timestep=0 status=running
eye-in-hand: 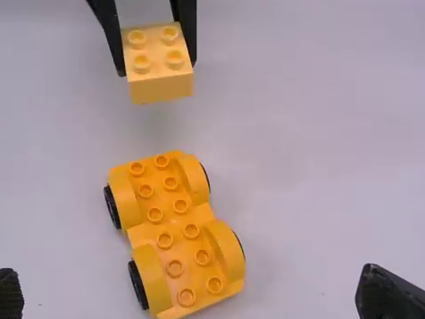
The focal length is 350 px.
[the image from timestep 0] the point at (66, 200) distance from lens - 0.22 meters
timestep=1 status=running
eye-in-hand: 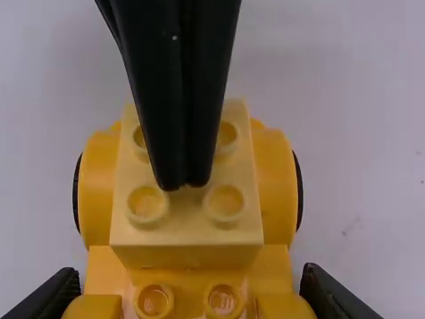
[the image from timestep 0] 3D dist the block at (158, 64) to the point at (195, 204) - 0.08 meters
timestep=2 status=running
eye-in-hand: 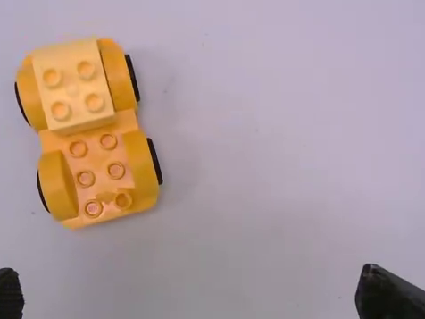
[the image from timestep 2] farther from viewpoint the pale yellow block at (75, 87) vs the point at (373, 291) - the pale yellow block at (75, 87)
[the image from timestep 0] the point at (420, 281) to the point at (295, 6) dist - 0.28 meters
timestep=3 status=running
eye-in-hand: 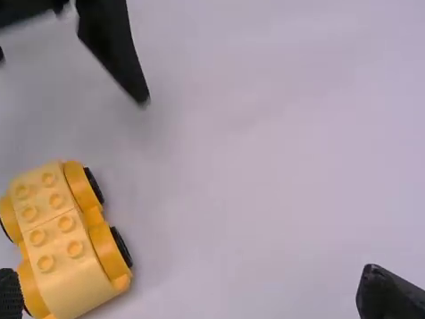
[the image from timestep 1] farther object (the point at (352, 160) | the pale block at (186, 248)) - the point at (352, 160)
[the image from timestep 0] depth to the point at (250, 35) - 0.34 meters
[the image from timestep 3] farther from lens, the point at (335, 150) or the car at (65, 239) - the point at (335, 150)
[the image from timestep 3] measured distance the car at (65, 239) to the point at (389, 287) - 0.16 meters
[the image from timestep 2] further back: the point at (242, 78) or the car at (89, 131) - the point at (242, 78)
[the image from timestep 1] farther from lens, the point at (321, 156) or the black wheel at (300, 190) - the point at (321, 156)
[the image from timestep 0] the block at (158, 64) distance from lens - 0.17 meters
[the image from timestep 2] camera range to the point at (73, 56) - 0.16 meters
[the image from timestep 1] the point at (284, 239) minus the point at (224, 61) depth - 0.03 meters
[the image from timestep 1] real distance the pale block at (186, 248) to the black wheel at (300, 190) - 0.04 meters
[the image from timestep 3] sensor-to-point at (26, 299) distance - 0.18 meters
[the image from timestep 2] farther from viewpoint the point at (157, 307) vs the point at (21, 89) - the point at (157, 307)
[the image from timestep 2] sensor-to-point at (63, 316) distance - 0.19 meters
